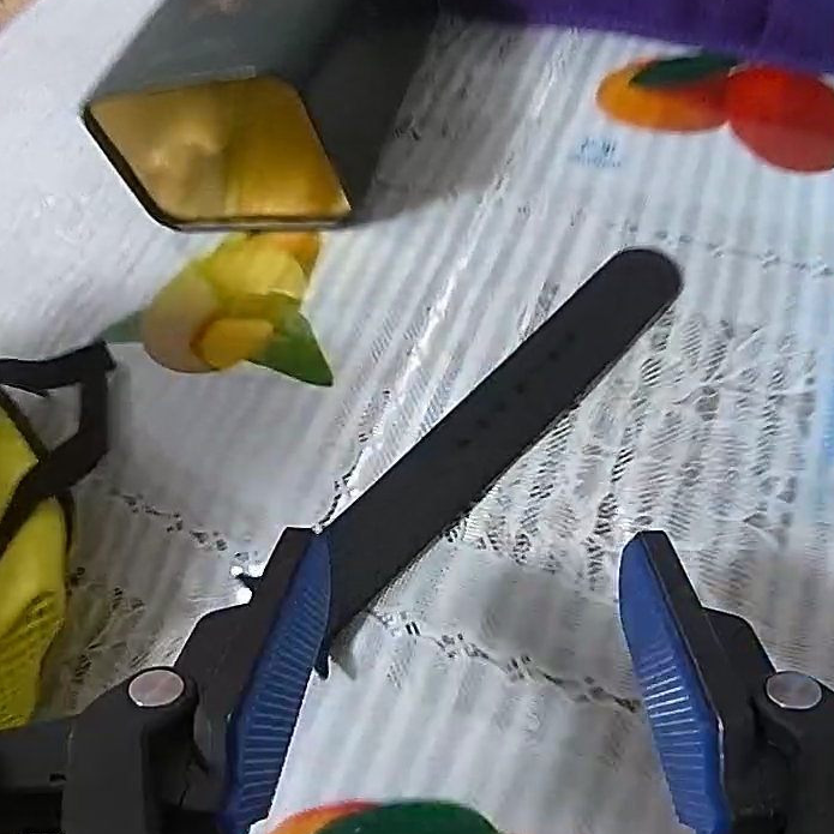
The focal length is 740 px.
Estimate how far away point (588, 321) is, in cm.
18.8
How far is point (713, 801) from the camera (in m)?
0.07
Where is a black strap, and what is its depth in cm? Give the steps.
Location: (582, 341)
Edge pixels: (458, 406), (513, 463)
Size in pixels = sqrt((513 - 458)^2 + (463 - 406)^2) = 79 px
Physical size ≈ 2.0 cm
Depth = focal length * physical size / size in pixels = 740 * 2.0 / 79 = 18.7 cm
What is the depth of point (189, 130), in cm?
19.4
